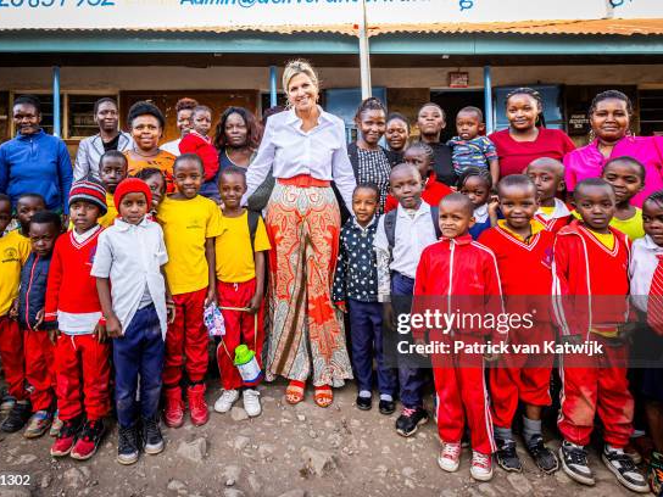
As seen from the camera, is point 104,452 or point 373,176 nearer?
point 104,452

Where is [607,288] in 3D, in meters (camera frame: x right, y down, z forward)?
(1.47, 0.21, 2.28)

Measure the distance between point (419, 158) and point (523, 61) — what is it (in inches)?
200

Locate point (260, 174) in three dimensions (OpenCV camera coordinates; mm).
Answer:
(-496, -510, 2866)

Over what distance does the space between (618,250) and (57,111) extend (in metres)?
6.78

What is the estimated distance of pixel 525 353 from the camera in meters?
2.40

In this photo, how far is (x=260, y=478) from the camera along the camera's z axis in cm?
225

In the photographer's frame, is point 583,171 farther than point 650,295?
Yes

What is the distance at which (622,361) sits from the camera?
231 cm

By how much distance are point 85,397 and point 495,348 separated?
229 cm

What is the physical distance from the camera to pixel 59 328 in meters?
2.33

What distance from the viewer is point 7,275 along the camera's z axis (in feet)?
8.44

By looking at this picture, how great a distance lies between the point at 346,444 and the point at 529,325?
1.27m

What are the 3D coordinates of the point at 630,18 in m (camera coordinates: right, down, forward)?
(4.76, -3.66, 6.83)

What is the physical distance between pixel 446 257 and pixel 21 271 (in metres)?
2.66

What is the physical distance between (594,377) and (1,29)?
7.38m

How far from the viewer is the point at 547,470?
2.31 meters

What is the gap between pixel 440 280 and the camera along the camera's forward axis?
7.68 feet

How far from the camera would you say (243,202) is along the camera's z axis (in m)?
2.81

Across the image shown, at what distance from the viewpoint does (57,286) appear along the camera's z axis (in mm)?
2360

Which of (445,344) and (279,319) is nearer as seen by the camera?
(445,344)
